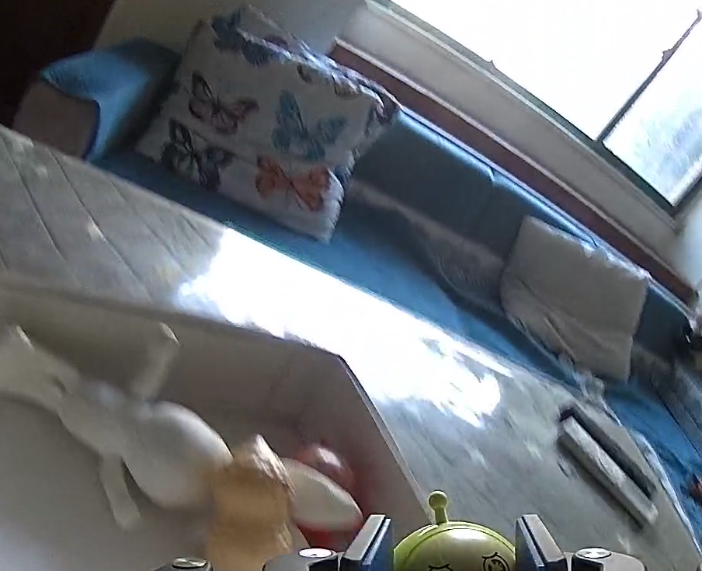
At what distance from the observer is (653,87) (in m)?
2.669

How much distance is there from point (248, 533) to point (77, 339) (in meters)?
0.151

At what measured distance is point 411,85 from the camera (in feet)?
7.228

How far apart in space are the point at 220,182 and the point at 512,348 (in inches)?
39.87

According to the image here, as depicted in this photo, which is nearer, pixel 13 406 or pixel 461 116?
pixel 13 406

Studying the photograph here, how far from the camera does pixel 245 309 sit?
51.8 cm

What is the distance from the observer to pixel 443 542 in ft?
0.484

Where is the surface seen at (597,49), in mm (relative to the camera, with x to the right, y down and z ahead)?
(1177, -1259, 2590)

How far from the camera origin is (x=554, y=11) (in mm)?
2513

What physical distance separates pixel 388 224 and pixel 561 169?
1.233 m

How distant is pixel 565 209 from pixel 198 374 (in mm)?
2387

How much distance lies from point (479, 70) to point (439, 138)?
0.784 meters

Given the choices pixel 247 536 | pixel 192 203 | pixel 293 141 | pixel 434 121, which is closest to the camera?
pixel 247 536

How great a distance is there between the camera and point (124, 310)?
1.049ft

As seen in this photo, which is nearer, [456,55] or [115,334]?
[115,334]

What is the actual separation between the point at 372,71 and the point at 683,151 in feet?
6.071

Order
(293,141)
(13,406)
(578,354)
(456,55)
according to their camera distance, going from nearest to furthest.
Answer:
1. (13,406)
2. (293,141)
3. (578,354)
4. (456,55)

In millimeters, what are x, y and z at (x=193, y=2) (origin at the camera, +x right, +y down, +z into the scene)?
(-572, -983, 1778)

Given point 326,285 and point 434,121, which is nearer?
point 326,285

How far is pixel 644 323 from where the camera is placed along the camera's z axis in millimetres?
2190

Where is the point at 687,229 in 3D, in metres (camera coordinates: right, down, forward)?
(1.815, -0.373, 2.788)

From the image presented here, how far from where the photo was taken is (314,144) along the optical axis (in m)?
1.638

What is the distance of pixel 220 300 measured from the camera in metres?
0.511
